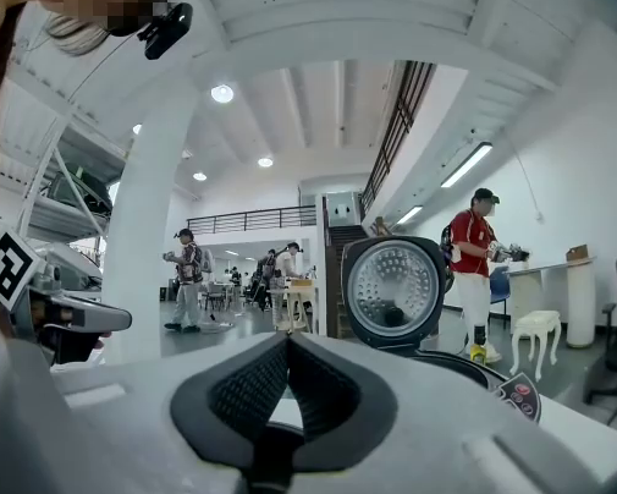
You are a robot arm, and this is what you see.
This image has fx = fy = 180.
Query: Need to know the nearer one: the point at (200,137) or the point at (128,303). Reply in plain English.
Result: the point at (128,303)
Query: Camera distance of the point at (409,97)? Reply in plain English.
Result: The point at (409,97) sits about 216 centimeters away.
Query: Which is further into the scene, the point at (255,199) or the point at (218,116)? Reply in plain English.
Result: The more distant is the point at (255,199).
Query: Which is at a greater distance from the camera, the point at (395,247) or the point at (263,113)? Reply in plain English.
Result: The more distant is the point at (263,113).
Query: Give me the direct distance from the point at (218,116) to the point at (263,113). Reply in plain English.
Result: That's roughly 130 centimeters.
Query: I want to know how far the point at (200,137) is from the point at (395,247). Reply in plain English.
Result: roughly 647 centimeters
